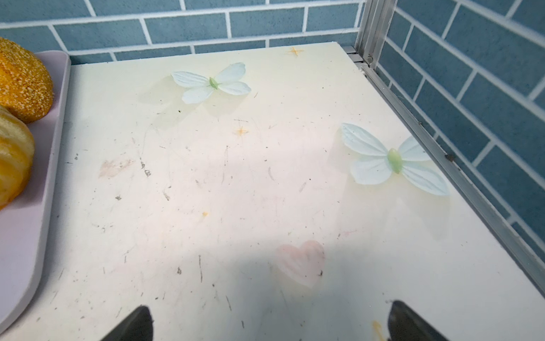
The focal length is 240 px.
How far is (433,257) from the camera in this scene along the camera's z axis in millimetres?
181

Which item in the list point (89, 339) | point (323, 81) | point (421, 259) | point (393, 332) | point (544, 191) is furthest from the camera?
point (323, 81)

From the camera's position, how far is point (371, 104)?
0.302 metres

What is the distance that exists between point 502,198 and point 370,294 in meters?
0.208

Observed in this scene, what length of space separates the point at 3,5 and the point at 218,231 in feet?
1.344

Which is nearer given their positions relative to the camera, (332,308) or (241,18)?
(332,308)

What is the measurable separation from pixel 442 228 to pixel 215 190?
192 millimetres

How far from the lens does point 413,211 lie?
20.6 cm

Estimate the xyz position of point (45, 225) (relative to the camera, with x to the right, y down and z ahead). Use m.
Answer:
(-0.175, 0.040, 0.178)

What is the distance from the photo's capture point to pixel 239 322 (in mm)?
149

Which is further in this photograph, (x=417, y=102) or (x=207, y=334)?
(x=417, y=102)

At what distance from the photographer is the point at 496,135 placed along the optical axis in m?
0.258

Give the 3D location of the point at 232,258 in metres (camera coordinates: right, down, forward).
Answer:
(-0.030, 0.062, 0.175)

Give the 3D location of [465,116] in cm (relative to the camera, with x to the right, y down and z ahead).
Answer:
(22.6, -5.9, 29.0)

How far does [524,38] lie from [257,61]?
288 millimetres

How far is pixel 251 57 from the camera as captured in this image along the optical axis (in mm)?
373

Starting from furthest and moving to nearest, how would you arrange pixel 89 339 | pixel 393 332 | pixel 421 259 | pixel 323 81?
pixel 323 81
pixel 421 259
pixel 89 339
pixel 393 332

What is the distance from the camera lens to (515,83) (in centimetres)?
23.6

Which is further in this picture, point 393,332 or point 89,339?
point 89,339

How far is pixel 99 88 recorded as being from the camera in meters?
0.315

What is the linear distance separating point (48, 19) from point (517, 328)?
574 mm

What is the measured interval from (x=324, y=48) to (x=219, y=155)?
26.6 cm

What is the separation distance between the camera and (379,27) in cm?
40.4
